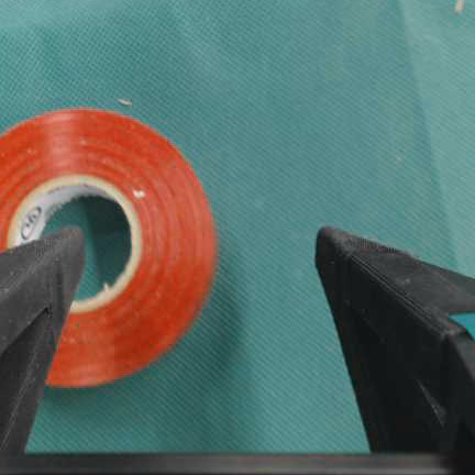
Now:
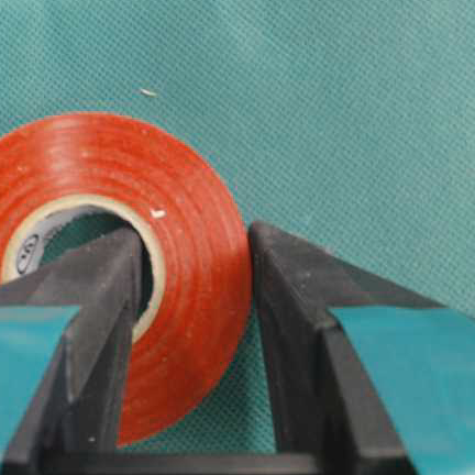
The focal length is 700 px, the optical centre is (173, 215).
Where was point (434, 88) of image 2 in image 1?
[361, 92]
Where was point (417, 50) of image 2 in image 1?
[345, 61]
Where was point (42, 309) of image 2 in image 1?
moved
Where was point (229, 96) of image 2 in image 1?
[191, 103]
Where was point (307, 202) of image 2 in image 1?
[258, 188]
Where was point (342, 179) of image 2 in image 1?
[286, 169]
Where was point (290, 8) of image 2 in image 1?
[241, 30]
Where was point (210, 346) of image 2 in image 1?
[176, 302]
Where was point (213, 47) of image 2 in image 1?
[178, 64]
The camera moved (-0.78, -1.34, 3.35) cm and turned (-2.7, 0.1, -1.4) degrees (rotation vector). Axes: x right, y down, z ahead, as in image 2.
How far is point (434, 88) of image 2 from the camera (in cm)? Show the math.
In image 1: (361, 92)
Lens distortion: small
Corrected for the turn = (361, 92) rotated by (2.7, -0.1, 1.4) degrees = (365, 62)
Disparity in x = 365 - 434 = -69 px
Pixels from centre = 365 - 173 = 192 px
Depth = (focal length × move right - pixels from centre × move ahead) / disparity = (700 × (-0.78) - 192 × 3.35) / (-69) = (-546 - 643.2) / (-69) = -1189.2 / (-69) = 17.2 cm
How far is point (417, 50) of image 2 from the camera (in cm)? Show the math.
In image 1: (345, 61)
Lens distortion: small
Corrected for the turn = (345, 61) rotated by (2.7, -0.1, 1.4) degrees = (350, 30)
Disparity in x = 350 - 417 = -67 px
Pixels from centre = 350 - 173 = 177 px
Depth = (focal length × move right - pixels from centre × move ahead) / disparity = (700 × (-0.78) - 177 × 3.35) / (-67) = (-546 - 592.95) / (-67) = -1138.95 / (-67) = 17.0 cm
